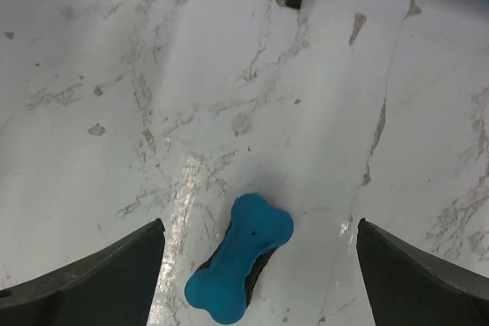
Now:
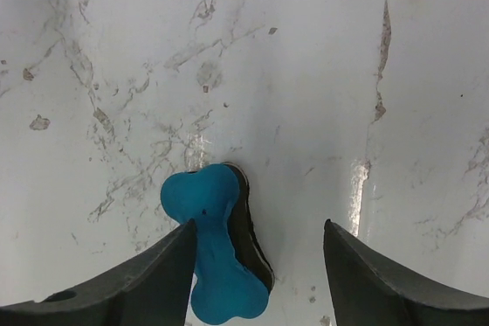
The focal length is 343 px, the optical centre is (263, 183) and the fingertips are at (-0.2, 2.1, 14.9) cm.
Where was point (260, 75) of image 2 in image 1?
[281, 132]
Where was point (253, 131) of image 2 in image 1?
[266, 174]
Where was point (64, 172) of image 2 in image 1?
[105, 173]
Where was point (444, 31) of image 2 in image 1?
[424, 131]
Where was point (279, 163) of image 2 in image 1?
[282, 203]
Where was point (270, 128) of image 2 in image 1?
[280, 174]
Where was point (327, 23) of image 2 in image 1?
[339, 105]
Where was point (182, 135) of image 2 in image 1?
[209, 165]
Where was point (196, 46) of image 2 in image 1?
[236, 100]
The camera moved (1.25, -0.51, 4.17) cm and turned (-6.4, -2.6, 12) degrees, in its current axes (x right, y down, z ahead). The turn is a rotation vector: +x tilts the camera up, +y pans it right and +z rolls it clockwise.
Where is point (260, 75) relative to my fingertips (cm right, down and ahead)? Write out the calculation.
Same point in image 1: (281, 132)
Lens distortion: small
With the camera's turn undone = (281, 132) rotated by (6.4, 2.6, -12) degrees = (282, 88)
Shift in x = 282 - 260 = 22 px
Pixels from centre = 282 - 263 = 19 px
Depth = (focal length * move right - pixels from centre * move ahead) / shift = (343 * 1.25 - 19 * 4.17) / 22 = (428.75 - 79.23) / 22 = 349.52 / 22 = 15.9 cm
Right of the camera = (x - centre x) * depth / focal length = (260 - 263) * 15.9 / 343 = -0.1 cm
Down from the camera = (y - centre y) * depth / focal length = (75 - 183) * 15.9 / 343 = -5.0 cm
From the fingertips = (right, down, depth) - fingertips = (-0.1, -5.0, 15.9) - (-0.2, 2.1, 14.9) = (0.1, -7.1, 1.0) cm
Between the fingers? no
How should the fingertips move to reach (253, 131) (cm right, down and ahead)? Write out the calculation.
Same point in image 1: (266, 174)
Lens distortion: small
With the camera's turn undone = (266, 174) rotated by (6.4, 2.6, -12) degrees = (276, 134)
Shift in x = 276 - 253 = 23 px
Pixels from centre = 276 - 263 = 13 px
Depth = (focal length * move right - pixels from centre * move ahead) / shift = (343 * 1.25 - 13 * 4.17) / 23 = (428.75 - 54.21) / 23 = 374.54 / 23 = 16.3 cm
Right of the camera = (x - centre x) * depth / focal length = (253 - 263) * 16.3 / 343 = -0.5 cm
Down from the camera = (y - centre y) * depth / focal length = (131 - 183) * 16.3 / 343 = -2.5 cm
From the fingertips = (right, down, depth) - fingertips = (-0.5, -2.5, 16.3) - (-0.2, 2.1, 14.9) = (-0.3, -4.6, 1.4) cm
Between the fingers? no
